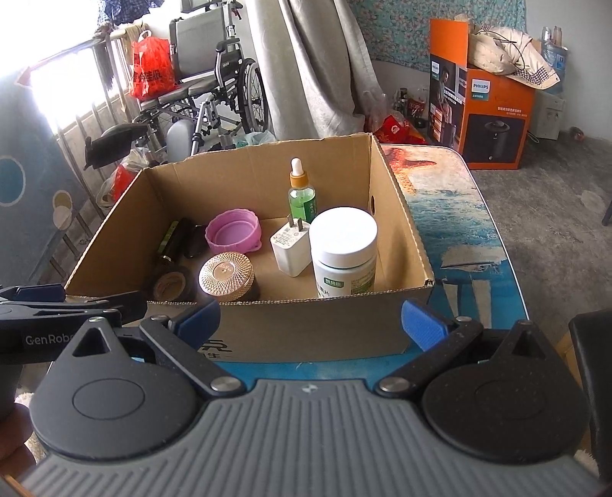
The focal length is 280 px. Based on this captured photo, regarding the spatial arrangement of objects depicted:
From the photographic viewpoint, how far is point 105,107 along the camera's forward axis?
4.387ft

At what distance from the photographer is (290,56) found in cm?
111.3

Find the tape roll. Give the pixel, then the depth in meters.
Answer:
(170,285), 0.333 meters

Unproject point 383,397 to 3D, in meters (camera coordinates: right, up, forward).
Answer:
(0.016, -0.036, 0.053)

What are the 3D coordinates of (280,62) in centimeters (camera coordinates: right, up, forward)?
(-13.8, 77.2, 112.7)

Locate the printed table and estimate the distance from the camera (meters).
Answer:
[471,229], 0.355 meters

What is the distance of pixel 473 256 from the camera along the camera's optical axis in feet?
1.053

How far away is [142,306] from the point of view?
5.71 inches

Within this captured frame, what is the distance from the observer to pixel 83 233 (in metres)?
1.260

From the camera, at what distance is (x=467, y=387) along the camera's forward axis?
0.051 metres

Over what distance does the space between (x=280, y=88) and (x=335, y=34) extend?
0.366m

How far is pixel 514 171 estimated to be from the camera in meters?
1.268

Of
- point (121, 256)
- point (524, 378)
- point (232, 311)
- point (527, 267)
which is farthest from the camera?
point (527, 267)

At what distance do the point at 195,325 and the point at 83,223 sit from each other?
65.80 inches

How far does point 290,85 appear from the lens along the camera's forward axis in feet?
3.973

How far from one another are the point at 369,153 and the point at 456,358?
30.9cm

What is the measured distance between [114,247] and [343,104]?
128.5 cm

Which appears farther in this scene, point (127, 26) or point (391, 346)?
point (127, 26)

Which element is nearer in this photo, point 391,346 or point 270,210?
point 391,346
